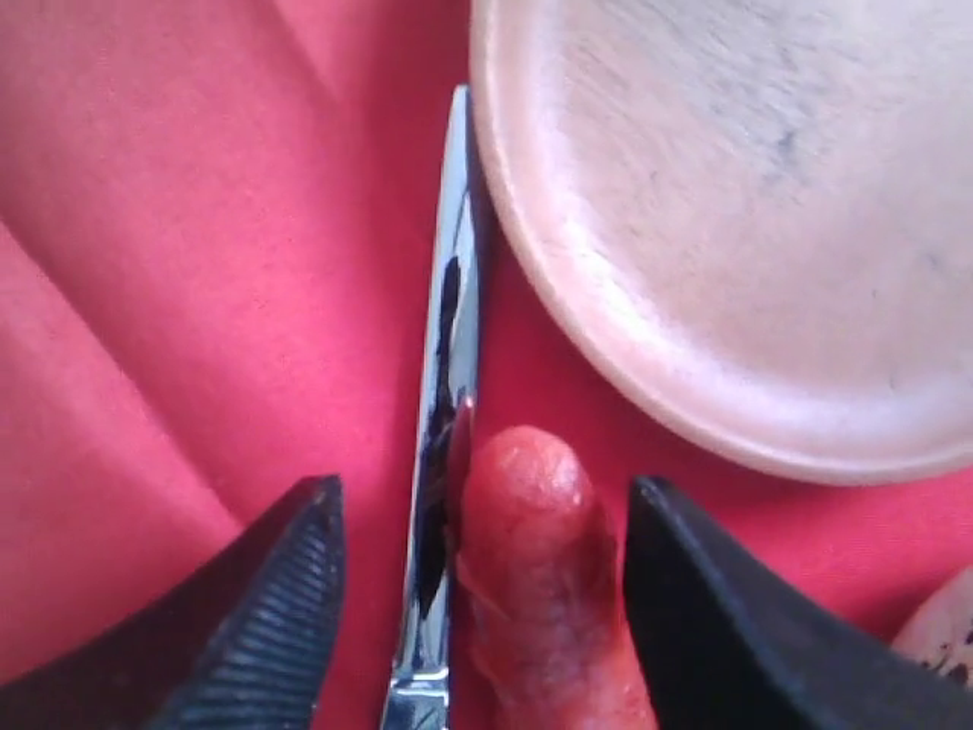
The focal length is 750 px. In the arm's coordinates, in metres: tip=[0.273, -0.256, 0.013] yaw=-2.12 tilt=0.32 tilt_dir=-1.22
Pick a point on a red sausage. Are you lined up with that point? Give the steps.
Red sausage: pixel (535, 561)
Going straight down, the gripper lands at: (494, 530)
Error right in the picture ≈ 0.006 m
Error up in the picture ≈ -0.004 m
Picture right, in the arm's axes = (cos(yaw), sin(yaw)) = (cos(-2.12), sin(-2.12)) = (-0.522, -0.853)
Picture up, in the arm's axes = (-sin(yaw), cos(yaw)) = (0.853, -0.522)
Move = error right · picture right + error up · picture up = 0.006 · (-0.522, -0.853) + (-0.004) · (0.853, -0.522) = (-0.007, -0.003) m
New position = tip + move = (0.273, -0.256) + (-0.007, -0.003) = (0.266, -0.259) m
Length of the move = √((-0.007)² + (-0.003)²) = 0.008 m
Lined up (within 0.02 m)? 0.008 < 0.02, so yes
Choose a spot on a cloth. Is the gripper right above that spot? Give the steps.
Cloth: pixel (221, 163)
Going straight down, the gripper lands at: (494, 530)
Error right in the picture ≈ -0.043 m
Error up in the picture ≈ 0.059 m
Picture right, in the arm's axes = (cos(yaw), sin(yaw)) = (cos(-2.12), sin(-2.12)) = (-0.522, -0.853)
Picture up, in the arm's axes = (-sin(yaw), cos(yaw)) = (0.853, -0.522)
Move = error right · picture right + error up · picture up = -0.043 · (-0.522, -0.853) + 0.059 · (0.853, -0.522) = (0.073, 0.006) m
New position = tip + move = (0.273, -0.256) + (0.073, 0.006) = (0.346, -0.250) m
Length of the move = √(0.073² + 0.006²) = 0.073 m
Lined up (within 0.02 m)? 0.073 ≥ 0.02, so no
